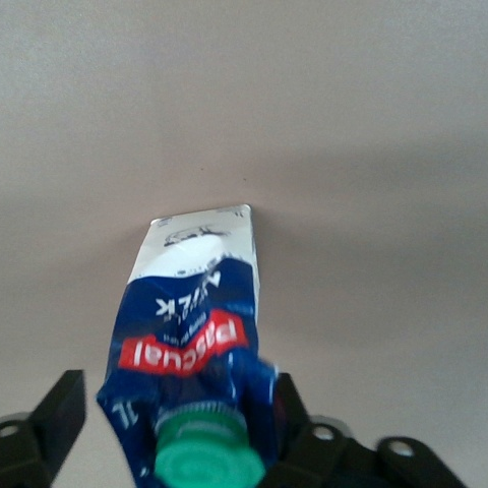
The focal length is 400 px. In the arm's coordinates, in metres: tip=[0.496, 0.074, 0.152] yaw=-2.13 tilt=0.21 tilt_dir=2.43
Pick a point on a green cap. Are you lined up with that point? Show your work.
Green cap: at (209, 459)
Going straight down, the gripper lands at: (181, 388)
Error right in the image: about 0.012 m
Error up in the image: about 0.009 m, after correcting for the viewing angle (in raw pixels, the point is below the landing spot)
Image right, in the arm's axes = (cos(yaw), sin(yaw)) = (cos(-2.13), sin(-2.13)) = (-0.531, -0.848)
Image up, in the arm's axes = (-sin(yaw), cos(yaw)) = (0.848, -0.531)
Move = error right * image right + error up * image up = 0.012 * (-0.531, -0.848) + 0.009 * (0.848, -0.531) = (0.001, -0.015) m
Goal = tip + move = (0.496, 0.074) + (0.001, -0.015) = (0.497, 0.059) m
Length of the move = sqrt(0.001^2 + (-0.015)^2) = 0.015 m
Lined up (within 0.02 m)? 0.015 < 0.02, so yes
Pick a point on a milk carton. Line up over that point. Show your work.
Milk carton: at (194, 334)
Going straight down, the gripper lands at: (181, 388)
Error right in the image: about 0.007 m
Error up in the image: about 0.029 m
Image right, in the arm's axes = (cos(yaw), sin(yaw)) = (cos(-2.13), sin(-2.13)) = (-0.531, -0.848)
Image up, in the arm's axes = (-sin(yaw), cos(yaw)) = (0.848, -0.531)
Move = error right * image right + error up * image up = 0.007 * (-0.531, -0.848) + 0.029 * (0.848, -0.531) = (0.021, -0.021) m
Goal = tip + move = (0.496, 0.074) + (0.021, -0.021) = (0.517, 0.053) m
Length of the move = sqrt(0.021^2 + (-0.021)^2) = 0.030 m
Lined up before the move (within 0.02 m)? 0.030 >= 0.02, so no
